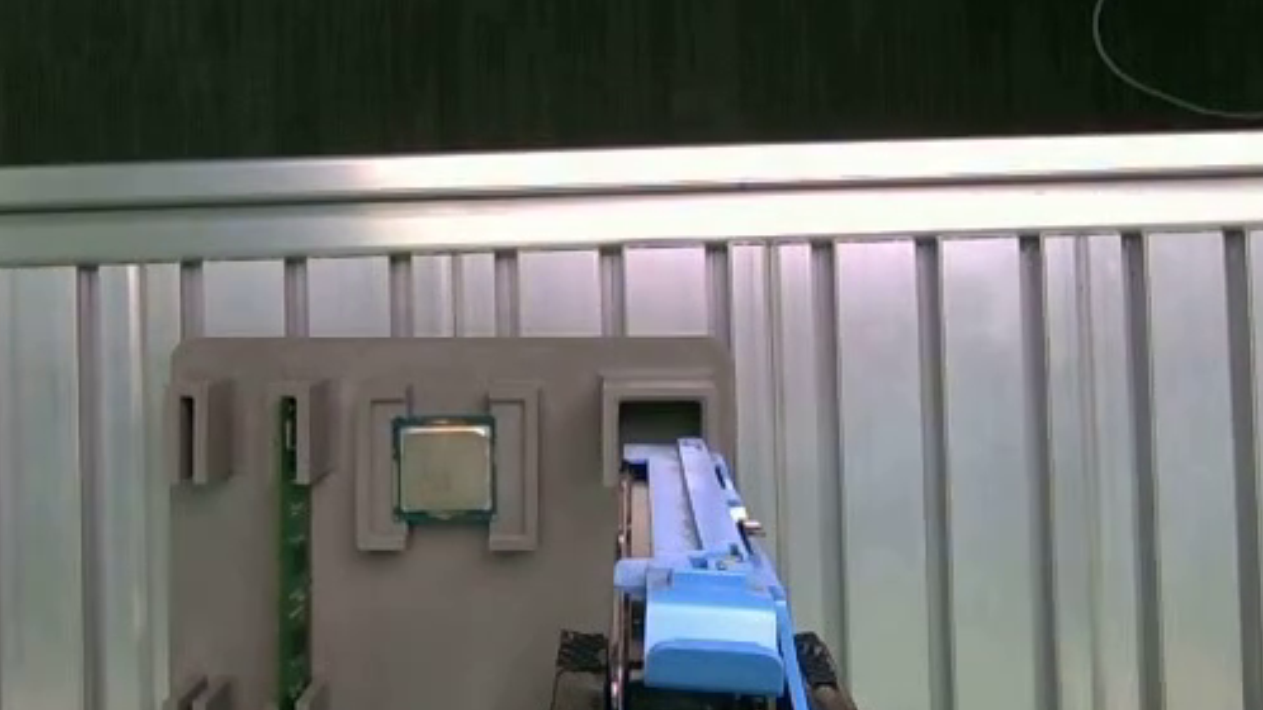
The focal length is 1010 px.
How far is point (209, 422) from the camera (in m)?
0.347
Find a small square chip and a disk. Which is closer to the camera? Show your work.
Small square chip: pixel (445, 465), depth ≈ 35.5 cm
Disk: pixel (691, 604), depth ≈ 13.7 cm
Depths: 13.7 < 35.5
Closer to the camera: disk
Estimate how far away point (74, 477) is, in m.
0.371
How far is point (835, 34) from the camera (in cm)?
119.8
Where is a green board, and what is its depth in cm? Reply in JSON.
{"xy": [292, 566], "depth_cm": 35.0}
